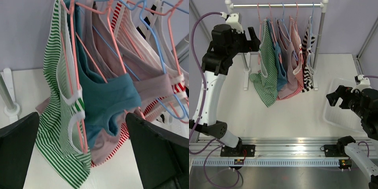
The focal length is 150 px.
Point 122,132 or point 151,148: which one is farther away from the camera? The more distant is point 122,132.
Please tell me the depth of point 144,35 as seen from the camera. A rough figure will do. The camera is 20 inches from point 144,35.
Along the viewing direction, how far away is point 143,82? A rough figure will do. I'd say 13 inches.
